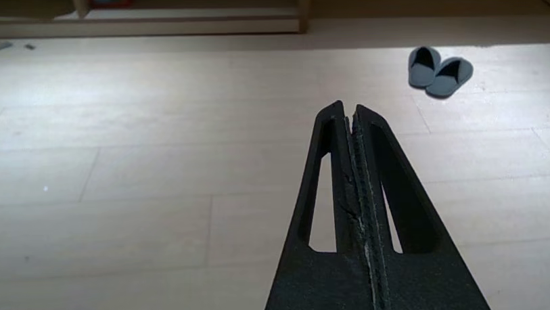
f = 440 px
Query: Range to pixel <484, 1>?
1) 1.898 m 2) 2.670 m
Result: 1)
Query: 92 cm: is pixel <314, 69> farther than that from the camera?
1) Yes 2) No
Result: 1)
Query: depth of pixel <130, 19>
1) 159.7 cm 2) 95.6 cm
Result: 1)
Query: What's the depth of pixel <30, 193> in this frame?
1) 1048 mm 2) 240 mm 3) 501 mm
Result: 1)
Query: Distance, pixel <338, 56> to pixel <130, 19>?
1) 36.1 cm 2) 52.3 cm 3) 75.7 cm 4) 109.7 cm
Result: 3)
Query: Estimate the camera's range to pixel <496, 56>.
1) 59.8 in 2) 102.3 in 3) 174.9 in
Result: 1)
